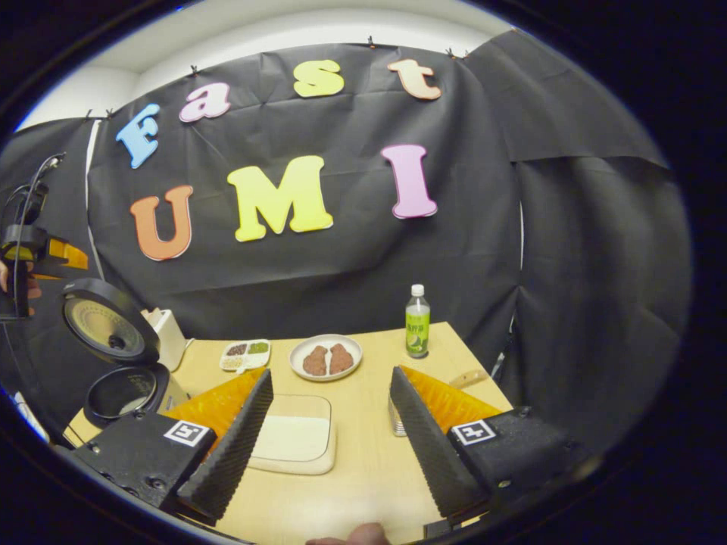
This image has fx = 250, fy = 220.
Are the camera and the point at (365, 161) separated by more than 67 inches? no
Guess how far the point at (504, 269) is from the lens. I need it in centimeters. About 88.6 centimeters.
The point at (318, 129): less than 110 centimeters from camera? yes
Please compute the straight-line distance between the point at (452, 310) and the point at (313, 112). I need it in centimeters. Just about 103.5 centimeters.
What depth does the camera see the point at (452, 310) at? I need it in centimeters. Roughly 93.2 centimeters from the viewpoint.
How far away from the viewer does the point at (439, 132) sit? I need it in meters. Depth: 0.773 meters.
